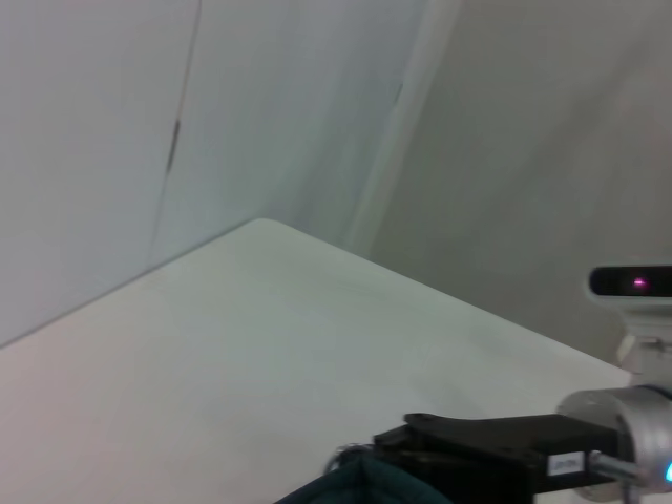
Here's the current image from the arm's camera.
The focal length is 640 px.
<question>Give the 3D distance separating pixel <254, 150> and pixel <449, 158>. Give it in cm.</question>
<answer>87.0 cm</answer>
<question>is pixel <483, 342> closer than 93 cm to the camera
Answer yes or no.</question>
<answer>yes</answer>
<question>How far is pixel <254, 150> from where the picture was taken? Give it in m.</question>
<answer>0.673 m</answer>
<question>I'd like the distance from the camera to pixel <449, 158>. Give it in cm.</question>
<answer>146.0 cm</answer>
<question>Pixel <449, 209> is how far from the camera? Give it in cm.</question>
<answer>149.9 cm</answer>
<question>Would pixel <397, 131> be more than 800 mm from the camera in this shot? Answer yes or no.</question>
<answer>yes</answer>
